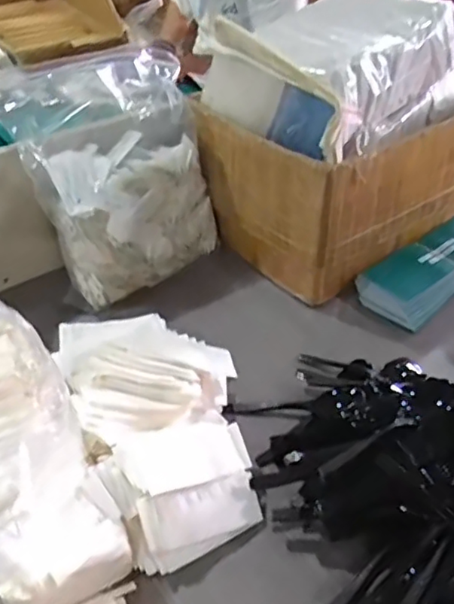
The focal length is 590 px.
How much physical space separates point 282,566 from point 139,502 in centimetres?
13.9

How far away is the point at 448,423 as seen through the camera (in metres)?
0.553

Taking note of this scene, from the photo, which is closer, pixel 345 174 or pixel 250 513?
pixel 250 513

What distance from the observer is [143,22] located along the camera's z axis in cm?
190.7

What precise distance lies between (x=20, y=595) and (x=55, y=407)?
13.2 centimetres

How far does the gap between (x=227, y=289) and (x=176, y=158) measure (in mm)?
205

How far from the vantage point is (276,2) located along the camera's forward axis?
4.123ft

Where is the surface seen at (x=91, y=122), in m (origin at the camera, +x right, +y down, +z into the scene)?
(-0.185, -0.245, 0.795)

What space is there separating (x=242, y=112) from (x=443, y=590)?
587mm

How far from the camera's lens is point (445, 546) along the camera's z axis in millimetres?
490

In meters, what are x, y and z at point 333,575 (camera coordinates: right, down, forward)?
(0.094, 0.239, 0.534)

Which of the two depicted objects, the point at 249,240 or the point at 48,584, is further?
the point at 249,240

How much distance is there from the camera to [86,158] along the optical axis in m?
0.772

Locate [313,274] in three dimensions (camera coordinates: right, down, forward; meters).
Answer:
(0.113, -0.037, 0.764)

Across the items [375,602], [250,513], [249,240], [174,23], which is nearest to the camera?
[375,602]

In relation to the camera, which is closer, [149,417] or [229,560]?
[229,560]

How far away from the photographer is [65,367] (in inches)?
27.32

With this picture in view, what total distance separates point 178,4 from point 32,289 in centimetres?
106.3

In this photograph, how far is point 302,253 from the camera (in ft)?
2.474

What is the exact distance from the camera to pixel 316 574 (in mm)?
536

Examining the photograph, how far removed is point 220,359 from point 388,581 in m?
0.300

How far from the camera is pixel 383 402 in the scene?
2.089ft

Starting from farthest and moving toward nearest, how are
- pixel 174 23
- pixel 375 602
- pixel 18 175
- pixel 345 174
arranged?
pixel 174 23, pixel 18 175, pixel 345 174, pixel 375 602
